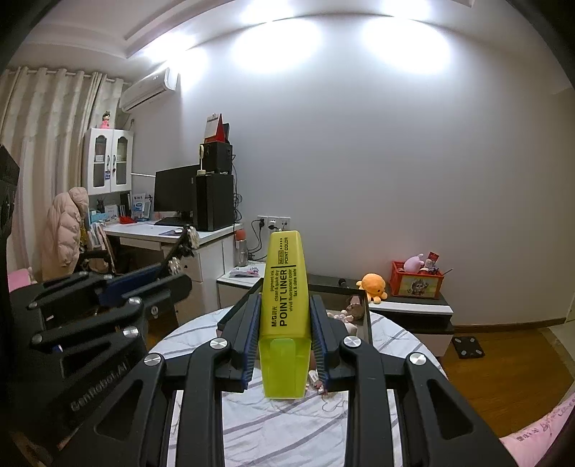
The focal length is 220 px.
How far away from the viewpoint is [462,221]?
1.150 metres

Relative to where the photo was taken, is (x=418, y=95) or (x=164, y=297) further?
(x=418, y=95)

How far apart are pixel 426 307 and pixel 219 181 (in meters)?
1.494

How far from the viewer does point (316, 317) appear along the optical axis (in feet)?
0.319

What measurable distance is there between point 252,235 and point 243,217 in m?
0.151

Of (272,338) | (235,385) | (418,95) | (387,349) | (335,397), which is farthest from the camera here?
(418,95)

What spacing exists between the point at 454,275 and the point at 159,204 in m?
2.410

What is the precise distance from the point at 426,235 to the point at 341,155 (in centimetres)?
77.7

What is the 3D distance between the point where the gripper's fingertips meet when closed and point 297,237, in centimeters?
4.5

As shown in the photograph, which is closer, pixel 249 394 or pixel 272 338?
pixel 272 338

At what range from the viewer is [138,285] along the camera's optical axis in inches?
4.87

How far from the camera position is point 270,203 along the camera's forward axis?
60.96 inches

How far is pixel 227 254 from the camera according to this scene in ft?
4.814

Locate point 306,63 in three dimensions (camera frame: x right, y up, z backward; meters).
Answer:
(0.169, 1.342, -1.211)

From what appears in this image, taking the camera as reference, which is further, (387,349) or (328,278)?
(328,278)

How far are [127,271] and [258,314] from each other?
83.72 inches

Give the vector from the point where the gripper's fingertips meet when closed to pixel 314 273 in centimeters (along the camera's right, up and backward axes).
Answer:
(22.6, -15.3, -143.3)

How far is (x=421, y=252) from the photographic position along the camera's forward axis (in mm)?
1298

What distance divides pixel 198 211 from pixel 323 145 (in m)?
0.923

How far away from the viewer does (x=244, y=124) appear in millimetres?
1463

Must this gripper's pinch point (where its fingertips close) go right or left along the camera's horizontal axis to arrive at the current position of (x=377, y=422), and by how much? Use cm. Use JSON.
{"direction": "right", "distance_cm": 2.4}

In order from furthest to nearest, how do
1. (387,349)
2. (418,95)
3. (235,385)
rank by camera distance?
(418,95) > (387,349) > (235,385)

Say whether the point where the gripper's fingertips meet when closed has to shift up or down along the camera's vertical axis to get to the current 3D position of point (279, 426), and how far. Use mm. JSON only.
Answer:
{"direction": "down", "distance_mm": 205}

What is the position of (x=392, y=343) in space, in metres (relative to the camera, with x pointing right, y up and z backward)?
(0.225, -0.199, -0.386)

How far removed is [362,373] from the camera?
0.196 ft

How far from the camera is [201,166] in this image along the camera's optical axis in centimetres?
131.8

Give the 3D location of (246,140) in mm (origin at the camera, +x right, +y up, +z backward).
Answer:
(-267, 780, -1489)
